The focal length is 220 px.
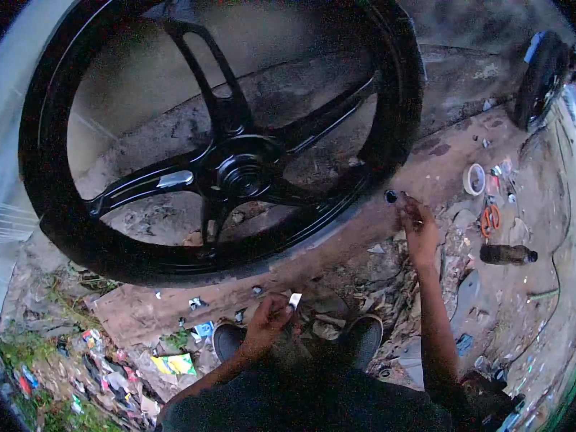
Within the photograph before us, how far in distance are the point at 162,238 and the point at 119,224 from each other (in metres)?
0.128

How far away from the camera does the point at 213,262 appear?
0.395m

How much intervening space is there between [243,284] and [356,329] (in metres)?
0.319

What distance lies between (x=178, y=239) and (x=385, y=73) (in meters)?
0.569

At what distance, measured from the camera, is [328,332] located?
516 millimetres

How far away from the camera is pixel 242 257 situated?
405mm

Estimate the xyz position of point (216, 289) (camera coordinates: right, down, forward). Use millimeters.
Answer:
(-166, 170, 478)

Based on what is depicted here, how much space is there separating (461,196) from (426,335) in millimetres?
425

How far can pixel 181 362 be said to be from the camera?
51.3 centimetres

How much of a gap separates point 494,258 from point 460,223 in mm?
231

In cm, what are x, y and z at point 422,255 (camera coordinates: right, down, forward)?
(27.1, 8.0, 38.2)

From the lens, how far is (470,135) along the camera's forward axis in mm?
470

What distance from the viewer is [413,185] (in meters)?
0.479

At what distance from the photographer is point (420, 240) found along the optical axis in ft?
1.313

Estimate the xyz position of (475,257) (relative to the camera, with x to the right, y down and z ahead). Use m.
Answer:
(0.606, 0.135, 0.512)

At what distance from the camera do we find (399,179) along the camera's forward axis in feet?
1.581

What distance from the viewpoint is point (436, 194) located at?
1.623 feet
